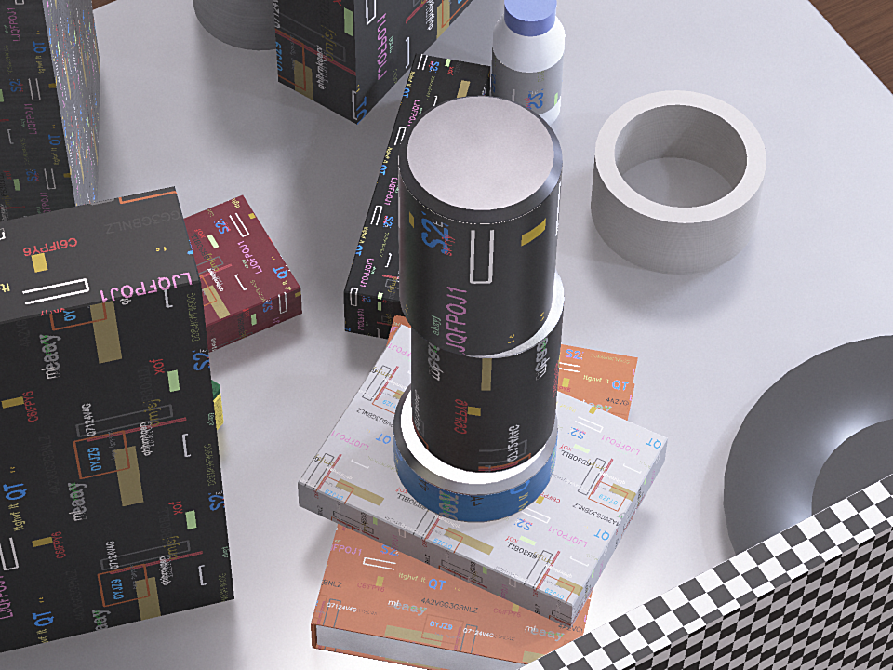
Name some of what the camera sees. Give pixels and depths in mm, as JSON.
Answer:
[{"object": "box", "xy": [239, 274], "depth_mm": 1529}]

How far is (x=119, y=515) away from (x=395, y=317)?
0.779 ft

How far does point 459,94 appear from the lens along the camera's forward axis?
1.592 m

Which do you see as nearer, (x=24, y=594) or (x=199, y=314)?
(x=199, y=314)

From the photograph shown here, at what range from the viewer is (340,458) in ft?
4.689

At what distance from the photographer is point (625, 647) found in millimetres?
1042

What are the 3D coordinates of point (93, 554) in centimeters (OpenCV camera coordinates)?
(-17.7, 11.0, 136.4)

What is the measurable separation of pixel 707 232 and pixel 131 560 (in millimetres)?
385

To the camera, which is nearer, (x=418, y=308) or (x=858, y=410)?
(x=418, y=308)

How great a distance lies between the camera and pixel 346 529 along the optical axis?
4.699 ft

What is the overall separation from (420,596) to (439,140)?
28.9 centimetres

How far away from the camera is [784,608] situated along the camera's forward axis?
42.43 inches

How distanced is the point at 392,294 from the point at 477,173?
0.300m

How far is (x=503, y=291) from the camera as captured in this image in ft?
4.092

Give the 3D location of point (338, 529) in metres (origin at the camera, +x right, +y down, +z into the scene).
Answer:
(-0.057, 0.102, 1.432)

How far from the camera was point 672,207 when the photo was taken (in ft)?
5.028

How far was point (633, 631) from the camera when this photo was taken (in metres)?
1.046
